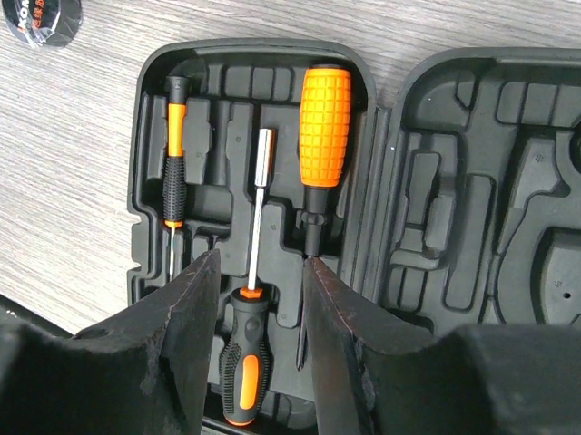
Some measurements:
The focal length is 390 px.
**Question:** In the camera's image, would moving the small screwdriver at [173, 192] straight to the right head it toward the tool kit at [476, 208]?
a) yes
b) no
**Answer:** a

**Question:** Which side of the tool kit at [476, 208] would you tap to send it toward the middle of the picture, right or left?
a) right
b) left
**Answer:** a

**Question:** To centre the small screwdriver at [173, 192] by trimming the frame, which side should I trim, right or left?
a) right
b) left
**Answer:** a

